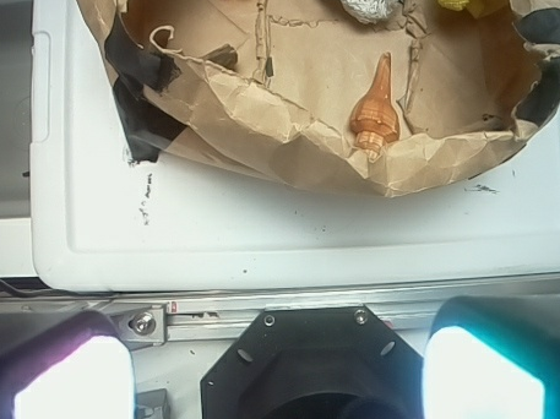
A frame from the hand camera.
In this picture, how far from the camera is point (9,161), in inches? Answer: Approximately 11.4 inches.
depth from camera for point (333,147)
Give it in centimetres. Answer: Approximately 18.7 centimetres.
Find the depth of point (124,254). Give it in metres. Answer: Approximately 0.282 metres.
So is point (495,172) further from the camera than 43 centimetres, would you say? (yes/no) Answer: No.
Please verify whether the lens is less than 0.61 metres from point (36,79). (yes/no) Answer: Yes.
